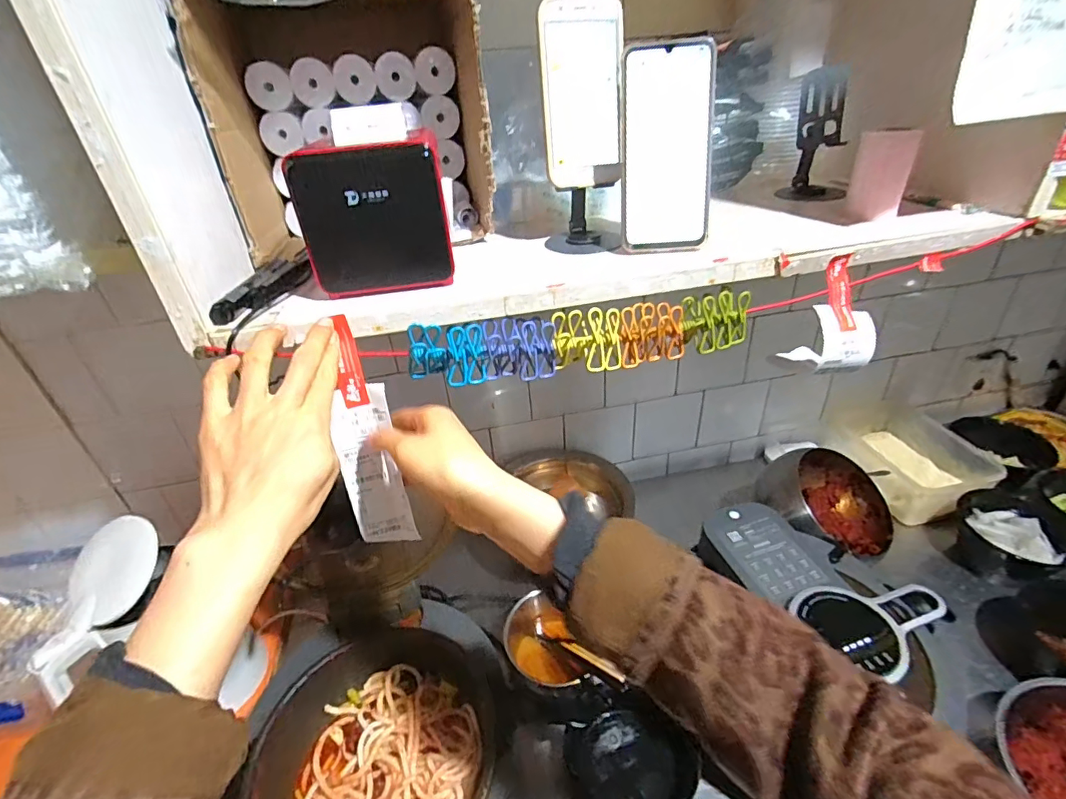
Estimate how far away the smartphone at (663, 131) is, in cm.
44.0
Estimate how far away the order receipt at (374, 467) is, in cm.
42.1
